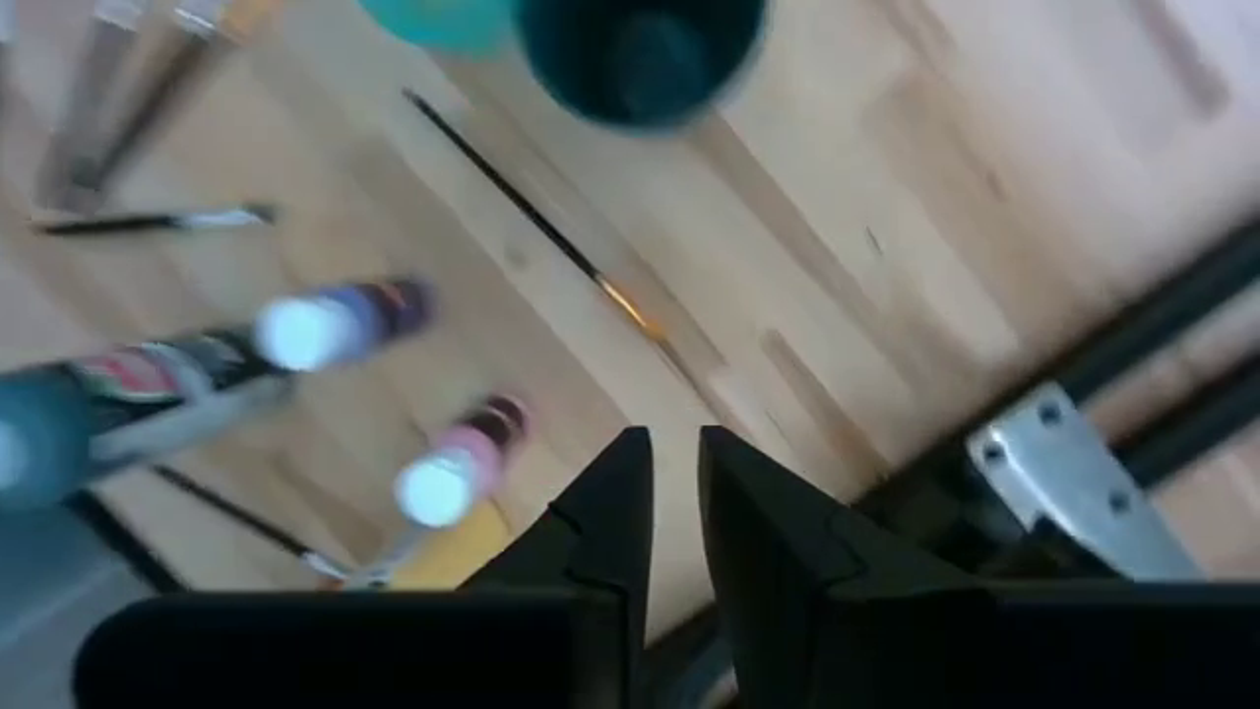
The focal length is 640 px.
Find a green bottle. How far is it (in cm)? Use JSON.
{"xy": [103, 412], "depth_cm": 23.1}
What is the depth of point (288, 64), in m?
0.32
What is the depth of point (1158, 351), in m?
0.29
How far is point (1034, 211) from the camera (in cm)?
29.8
